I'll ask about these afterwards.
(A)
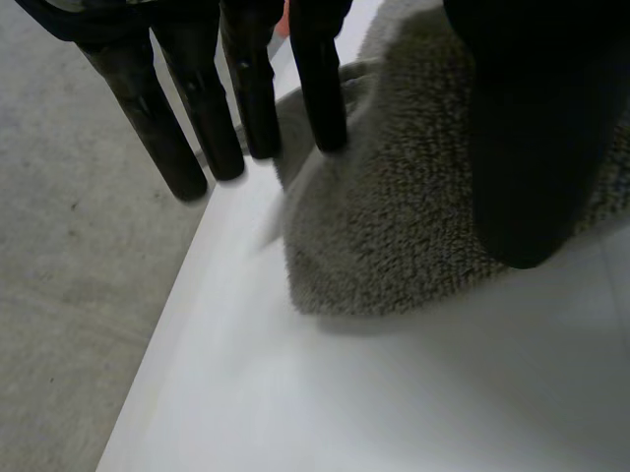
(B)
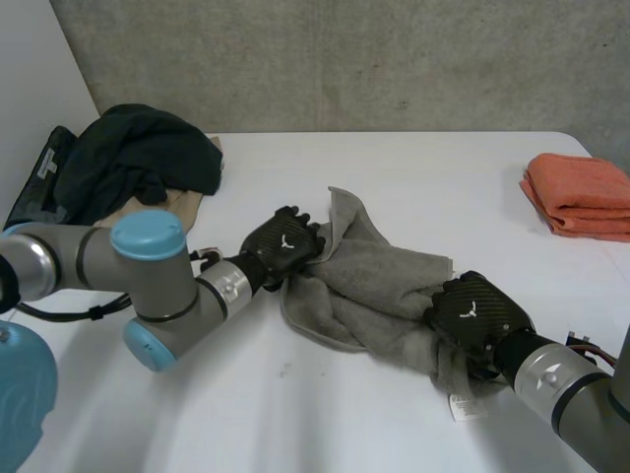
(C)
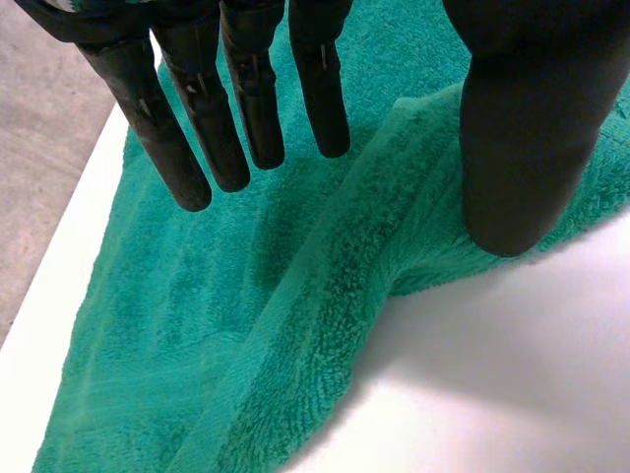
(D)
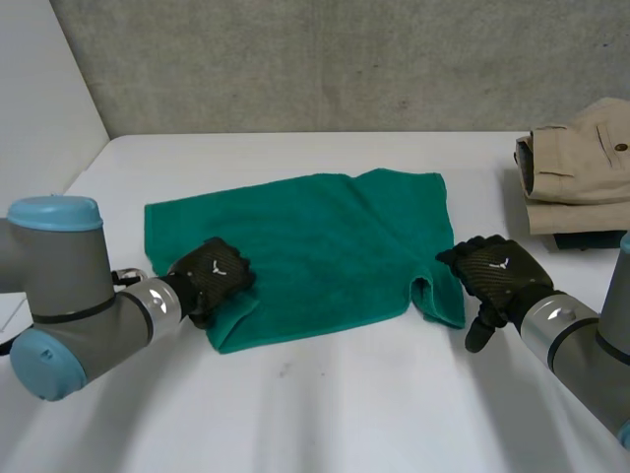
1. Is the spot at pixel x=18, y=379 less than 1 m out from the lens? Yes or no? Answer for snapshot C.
yes
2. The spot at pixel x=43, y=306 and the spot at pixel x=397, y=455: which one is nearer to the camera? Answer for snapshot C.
the spot at pixel x=397, y=455
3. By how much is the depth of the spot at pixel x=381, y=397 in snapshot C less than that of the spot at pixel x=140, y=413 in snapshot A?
0.260 m
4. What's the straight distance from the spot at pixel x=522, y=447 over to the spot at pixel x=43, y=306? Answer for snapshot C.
~0.503 m
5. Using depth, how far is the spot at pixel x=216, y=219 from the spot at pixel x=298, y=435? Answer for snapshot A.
~0.395 m
